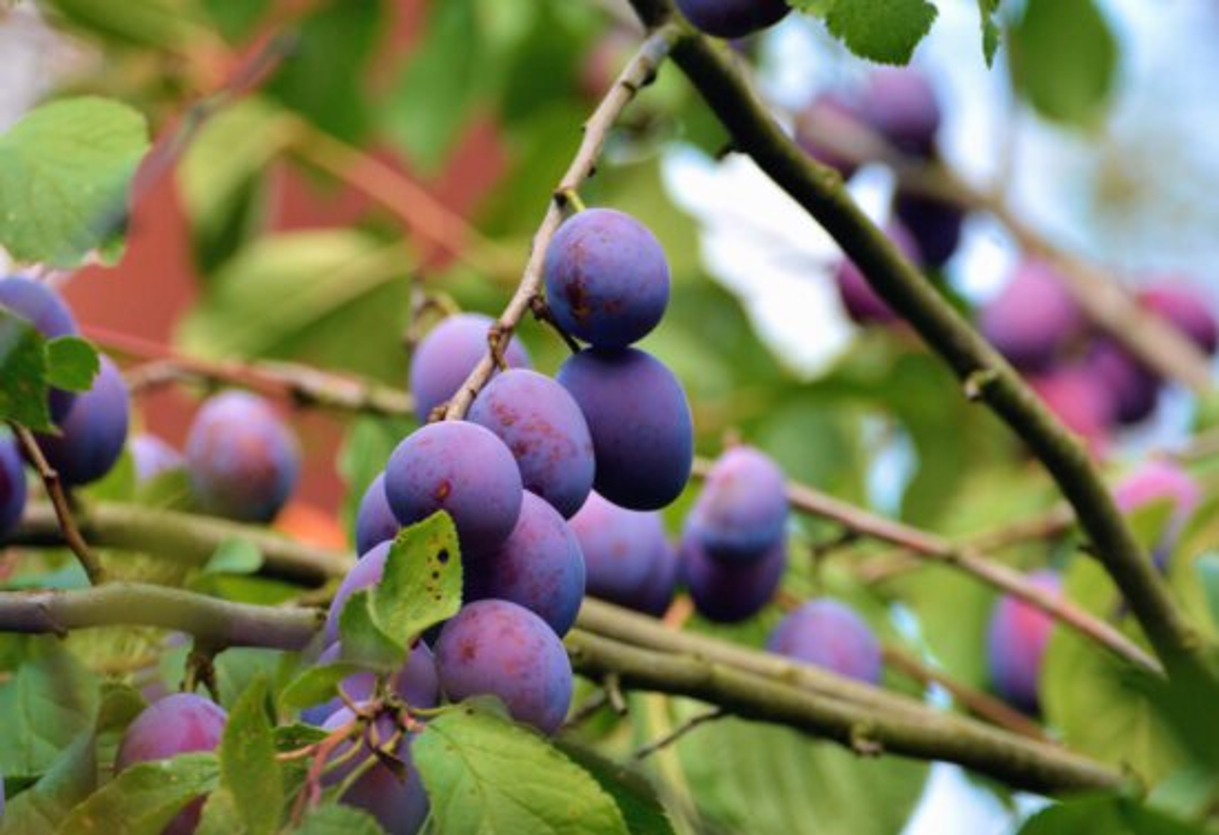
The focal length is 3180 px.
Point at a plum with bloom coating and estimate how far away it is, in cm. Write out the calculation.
Location: (606, 277)
Endpoints: (586, 211), (626, 346)
Span in pixels = sqrt((626 - 586)**2 + (346 - 211)**2) = 141 px
Real span ~ 3.2 cm
Distance = focal length * real span / span in pixels = 3180 * 3.2 / 141 = 72.2 cm
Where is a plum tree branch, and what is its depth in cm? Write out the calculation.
Location: (557, 209)
Endpoints: (455, 417), (663, 27)
Span in pixels = sqrt((663 - 455)**2 + (417 - 27)**2) = 442 px
Real span ~ 10.1 cm
Distance = focal length * real span / span in pixels = 3180 * 10.1 / 442 = 72.7 cm
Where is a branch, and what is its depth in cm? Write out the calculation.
Location: (841, 718)
Endpoints: (570, 647), (1120, 785)
Span in pixels = sqrt((1120 - 570)**2 + (785 - 647)**2) = 567 px
Real span ~ 15.2 cm
Distance = focal length * real span / span in pixels = 3180 * 15.2 / 567 = 85.2 cm
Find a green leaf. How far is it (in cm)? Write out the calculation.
Location: (420, 579)
Endpoints: (395, 641), (444, 512)
Span in pixels = sqrt((444 - 395)**2 + (641 - 512)**2) = 138 px
Real span ~ 2.9 cm
Distance = focal length * real span / span in pixels = 3180 * 2.9 / 138 = 66.8 cm
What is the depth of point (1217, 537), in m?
1.131
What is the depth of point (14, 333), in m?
0.717
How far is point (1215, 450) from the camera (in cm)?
127.6
